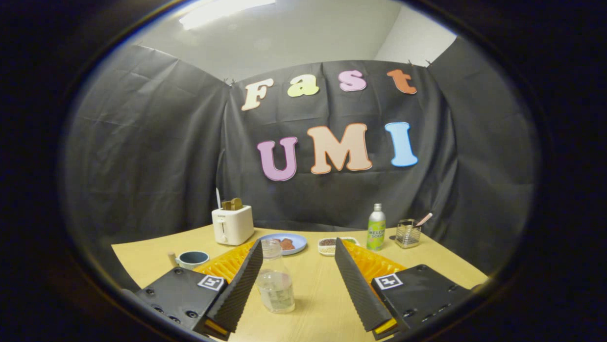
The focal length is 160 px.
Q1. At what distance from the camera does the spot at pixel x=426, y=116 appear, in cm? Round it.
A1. 70

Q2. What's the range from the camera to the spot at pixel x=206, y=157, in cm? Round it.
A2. 106

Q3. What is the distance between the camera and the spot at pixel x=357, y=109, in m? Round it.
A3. 0.90

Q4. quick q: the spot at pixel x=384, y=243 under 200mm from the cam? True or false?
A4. false

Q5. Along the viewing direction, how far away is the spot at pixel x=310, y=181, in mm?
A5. 943

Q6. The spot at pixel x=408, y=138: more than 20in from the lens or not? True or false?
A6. true

